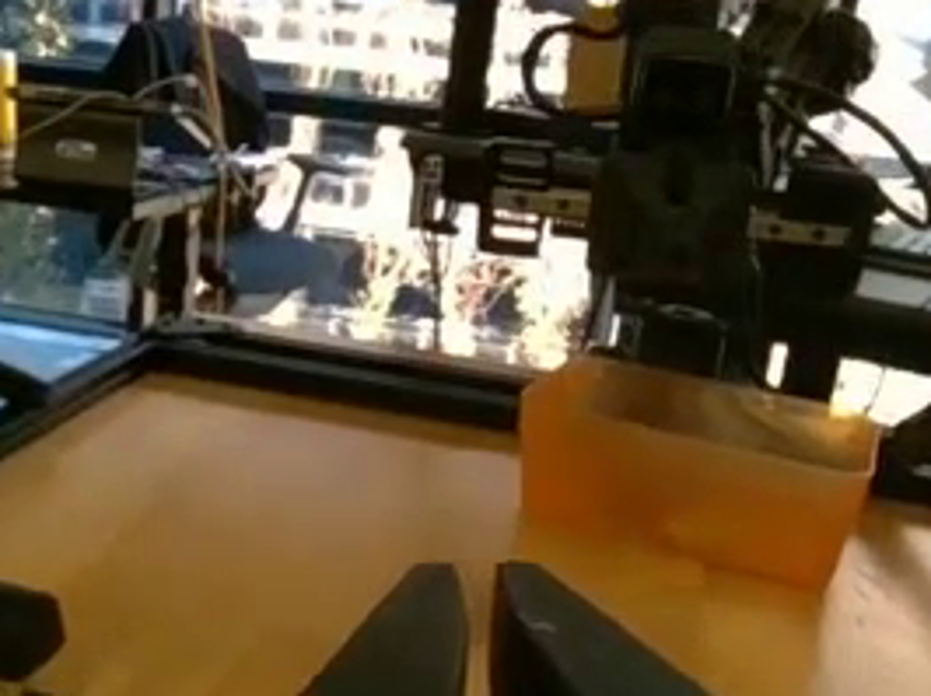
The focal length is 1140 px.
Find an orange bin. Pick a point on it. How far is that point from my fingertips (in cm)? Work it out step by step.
Where the fingertips would meet: pixel (482, 619), depth ≈ 11.0 cm
Orange bin: pixel (705, 466), depth ≈ 59.1 cm
Ahead = object depth - fingertip depth = 59.1 - 11.0 = 48.1 cm
Right of the fingertips ≈ 16.1 cm
Down from the fingertips ≈ 0.5 cm
Total distance = sqrt(ahead^2 + right^2 + down^2) = sqrt(48.1^2 + 16.1^2 + 0.5^2) = 50.7 cm
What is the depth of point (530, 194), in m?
0.577
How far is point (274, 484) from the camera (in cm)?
64.2
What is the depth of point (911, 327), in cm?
101.5
